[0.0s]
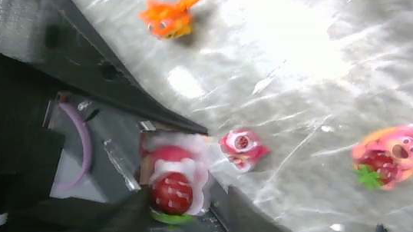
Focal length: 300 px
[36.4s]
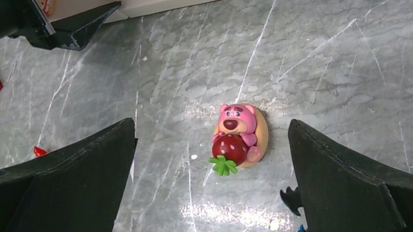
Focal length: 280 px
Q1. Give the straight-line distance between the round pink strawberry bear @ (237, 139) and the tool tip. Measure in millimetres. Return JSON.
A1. {"value_mm": 99}

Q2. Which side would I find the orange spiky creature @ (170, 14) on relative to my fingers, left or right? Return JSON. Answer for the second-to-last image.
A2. {"value": "left"}

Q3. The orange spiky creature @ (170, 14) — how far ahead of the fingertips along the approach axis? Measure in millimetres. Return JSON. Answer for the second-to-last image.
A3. {"value_mm": 254}

